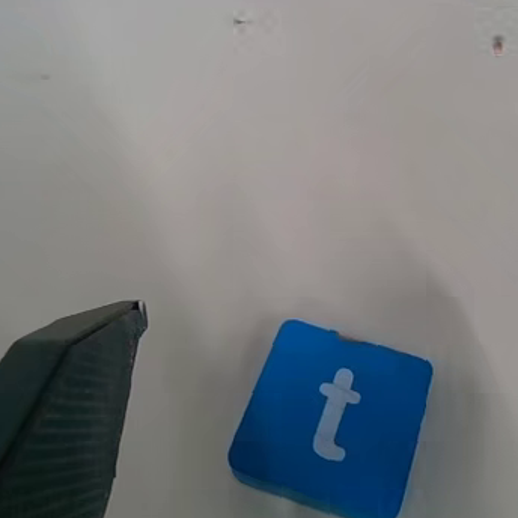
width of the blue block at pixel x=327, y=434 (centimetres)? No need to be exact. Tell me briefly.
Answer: Measured across, the blue block at pixel x=327, y=434 comes to 3 centimetres.
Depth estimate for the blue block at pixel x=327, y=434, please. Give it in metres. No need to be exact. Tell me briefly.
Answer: The estimated depth of the blue block at pixel x=327, y=434 from the camera is 0.10 metres.
